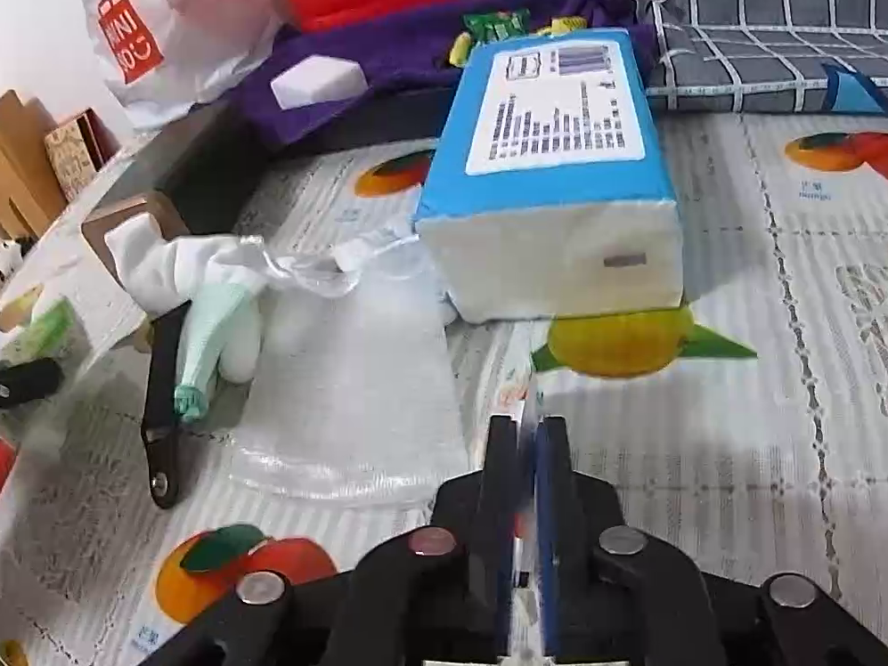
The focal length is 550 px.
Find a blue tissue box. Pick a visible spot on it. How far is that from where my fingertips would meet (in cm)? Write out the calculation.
Where the fingertips would meet: at (530, 443), depth ≈ 12.9 cm
Blue tissue box: at (547, 211), depth ≈ 17.6 cm
Ahead = object depth - fingertip depth = 17.6 - 12.9 = 4.7 cm
Right of the fingertips ≈ 0.6 cm
Down from the fingertips ≈ -6.2 cm
Total distance = sqrt(ahead^2 + right^2 + down^2) = sqrt(4.7^2 + 0.6^2 + (-6.2)^2) = 7.8 cm
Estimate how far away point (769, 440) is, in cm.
15.8
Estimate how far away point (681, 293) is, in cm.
20.9
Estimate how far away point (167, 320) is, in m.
0.217
